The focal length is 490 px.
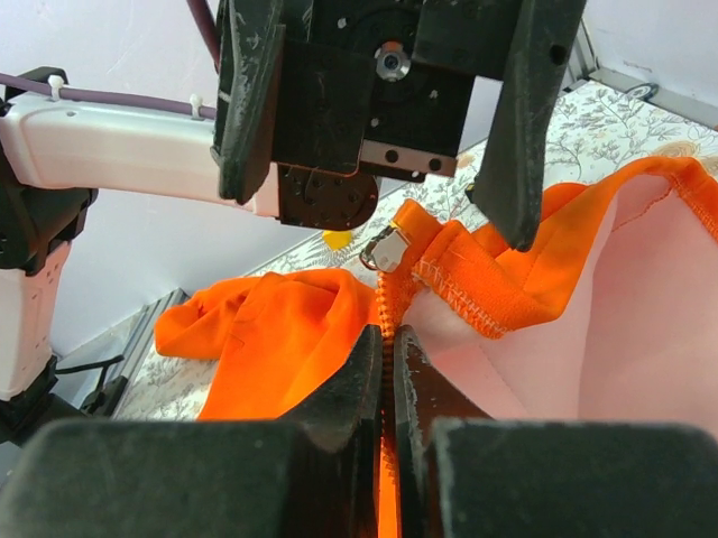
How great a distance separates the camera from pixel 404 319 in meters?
0.141

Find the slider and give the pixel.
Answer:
(387, 249)

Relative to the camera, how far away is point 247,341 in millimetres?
497

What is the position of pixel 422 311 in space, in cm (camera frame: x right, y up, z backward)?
(1.9, -1.2, -14.3)

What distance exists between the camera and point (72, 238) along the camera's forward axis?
43.0cm

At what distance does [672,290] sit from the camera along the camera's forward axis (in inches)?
11.53

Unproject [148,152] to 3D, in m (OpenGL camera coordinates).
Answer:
(-0.133, 0.074, -0.318)

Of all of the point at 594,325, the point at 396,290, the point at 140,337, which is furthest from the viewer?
the point at 140,337

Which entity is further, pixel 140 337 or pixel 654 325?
pixel 140 337

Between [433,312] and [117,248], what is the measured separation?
78.7cm

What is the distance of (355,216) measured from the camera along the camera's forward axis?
31.7 centimetres

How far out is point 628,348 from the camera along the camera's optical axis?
282 mm

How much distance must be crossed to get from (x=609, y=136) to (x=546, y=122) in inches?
14.96

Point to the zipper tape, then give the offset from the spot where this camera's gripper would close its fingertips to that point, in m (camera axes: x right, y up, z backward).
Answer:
(394,308), offset (0.001, 0.009, 0.015)

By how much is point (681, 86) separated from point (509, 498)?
594 millimetres

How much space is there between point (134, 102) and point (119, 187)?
2.25 inches

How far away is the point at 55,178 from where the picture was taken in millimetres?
335

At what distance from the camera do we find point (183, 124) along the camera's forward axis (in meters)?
0.310

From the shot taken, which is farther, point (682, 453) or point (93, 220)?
point (93, 220)
